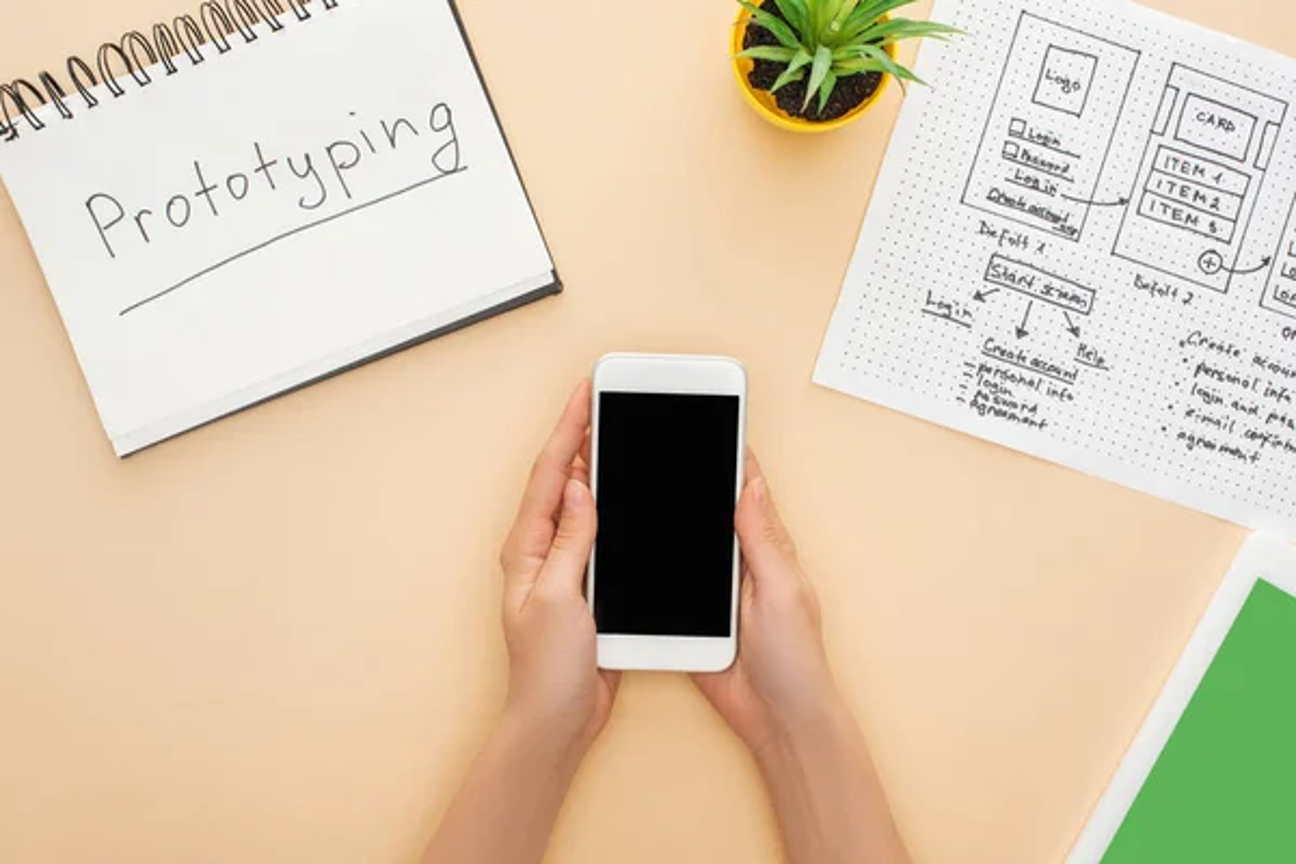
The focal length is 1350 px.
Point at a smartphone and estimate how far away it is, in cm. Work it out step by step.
Position in the image: (666, 510)
Endpoints: (664, 668), (670, 355)
Size in pixels = sqrt((670 - 664)**2 + (668 - 355)**2) = 313 px
Physical size ~ 13.8 cm
Distance = focal length * physical size / size in pixels = 1350 * 13.8 / 313 = 59.5 cm
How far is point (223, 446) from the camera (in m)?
0.602
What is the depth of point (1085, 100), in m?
0.590
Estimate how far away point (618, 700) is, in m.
0.604
